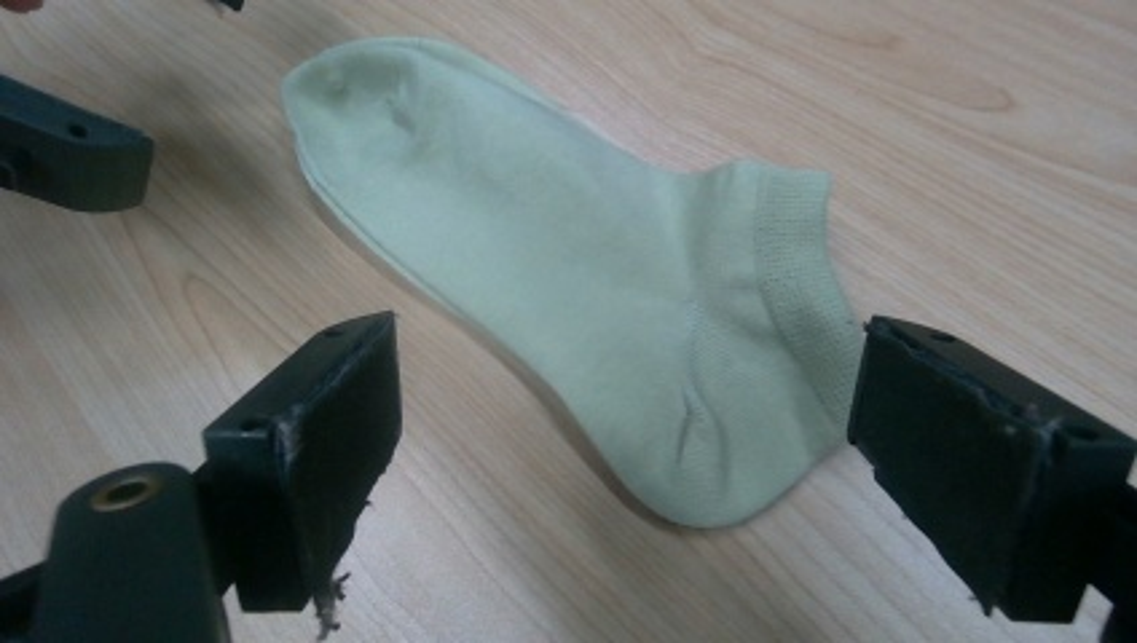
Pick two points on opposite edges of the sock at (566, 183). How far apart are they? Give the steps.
Real span ≈ 17.7 cm
Edge pixels: (413, 40), (840, 439)
Span in the image = √((840 − 413)² + (439 − 40)²) = 584 px
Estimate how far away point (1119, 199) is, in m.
0.171
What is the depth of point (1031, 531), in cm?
6.4
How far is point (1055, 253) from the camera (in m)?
0.166
